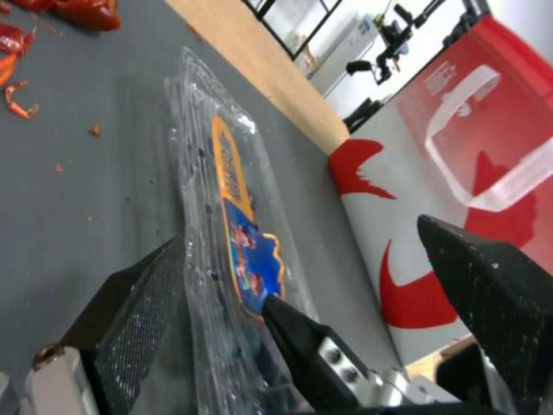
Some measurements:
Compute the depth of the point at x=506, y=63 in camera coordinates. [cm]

34.6 cm

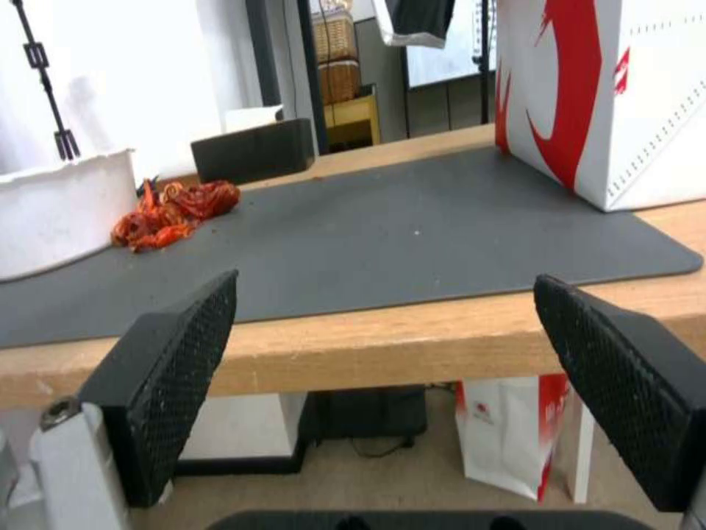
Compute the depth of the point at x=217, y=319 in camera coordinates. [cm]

10.1 cm

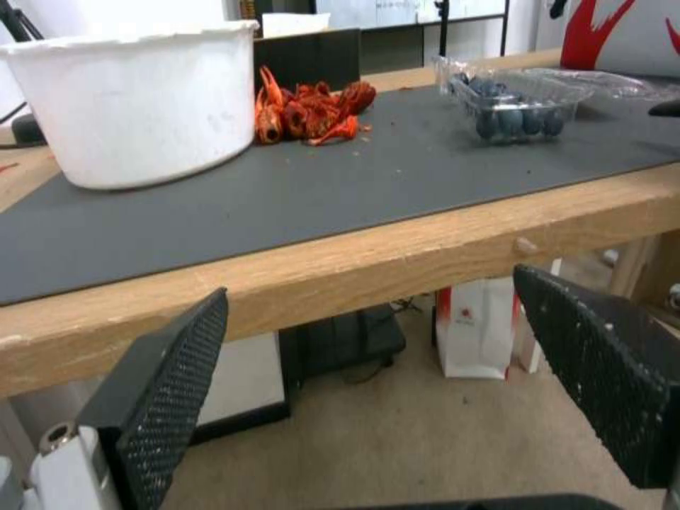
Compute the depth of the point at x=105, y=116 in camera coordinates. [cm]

26.8 cm

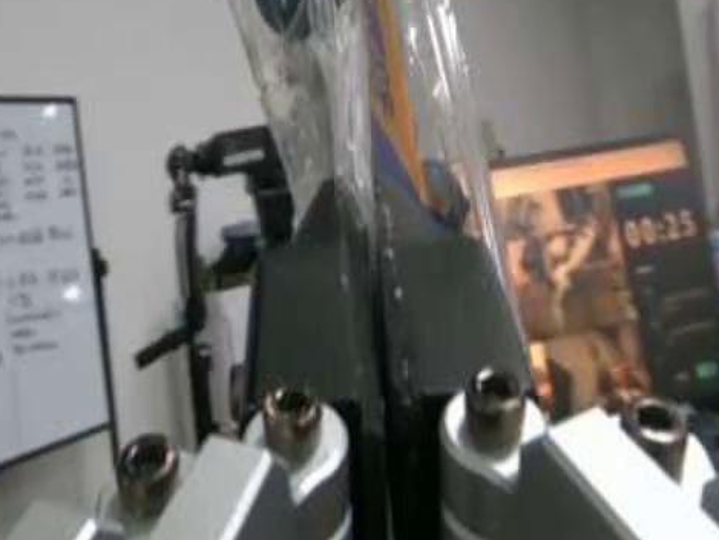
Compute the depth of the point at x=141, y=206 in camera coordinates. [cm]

252.1 cm

